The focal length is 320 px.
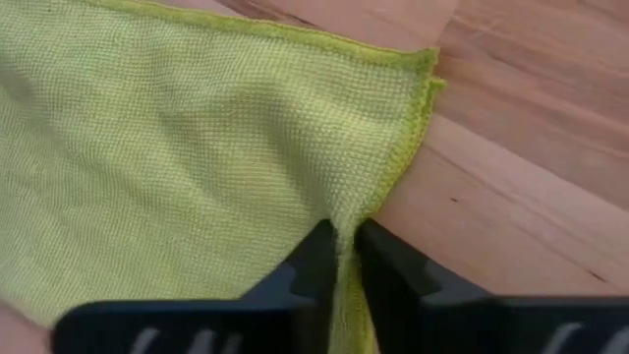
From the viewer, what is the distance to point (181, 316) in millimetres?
35

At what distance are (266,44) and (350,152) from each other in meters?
0.04

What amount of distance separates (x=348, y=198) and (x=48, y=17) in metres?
0.14

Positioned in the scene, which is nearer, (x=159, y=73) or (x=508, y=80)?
(x=508, y=80)

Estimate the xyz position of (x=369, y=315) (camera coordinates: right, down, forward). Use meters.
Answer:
(0.015, 0.041, 0.095)

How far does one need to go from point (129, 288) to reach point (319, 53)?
0.10m

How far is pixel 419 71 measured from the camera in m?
0.09

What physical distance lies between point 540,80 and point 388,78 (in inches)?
1.57

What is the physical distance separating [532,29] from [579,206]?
4.9cm

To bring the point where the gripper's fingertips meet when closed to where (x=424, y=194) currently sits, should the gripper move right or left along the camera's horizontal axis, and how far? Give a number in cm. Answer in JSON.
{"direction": "right", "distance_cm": 1.8}

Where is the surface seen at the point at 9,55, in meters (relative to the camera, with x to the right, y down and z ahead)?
(-0.118, -0.047, 0.120)

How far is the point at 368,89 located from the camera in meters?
0.09

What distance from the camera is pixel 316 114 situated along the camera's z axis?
92 mm

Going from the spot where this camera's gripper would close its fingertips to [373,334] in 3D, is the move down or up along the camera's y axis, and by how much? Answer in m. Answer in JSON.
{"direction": "down", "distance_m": 0.027}

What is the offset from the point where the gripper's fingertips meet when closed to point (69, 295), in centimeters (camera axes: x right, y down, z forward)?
(-10.2, 2.4, 0.6)

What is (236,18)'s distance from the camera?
103mm

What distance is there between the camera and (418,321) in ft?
0.21

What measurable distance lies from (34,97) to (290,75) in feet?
0.33

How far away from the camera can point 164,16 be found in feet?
0.36

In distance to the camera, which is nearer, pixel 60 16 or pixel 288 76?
pixel 288 76

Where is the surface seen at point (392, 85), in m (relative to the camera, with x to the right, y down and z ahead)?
(0.021, -0.026, 0.090)

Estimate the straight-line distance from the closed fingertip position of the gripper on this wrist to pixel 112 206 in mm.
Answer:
84

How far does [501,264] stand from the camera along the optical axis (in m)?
0.09

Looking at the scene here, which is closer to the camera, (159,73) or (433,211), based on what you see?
(433,211)

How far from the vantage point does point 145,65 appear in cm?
11.1
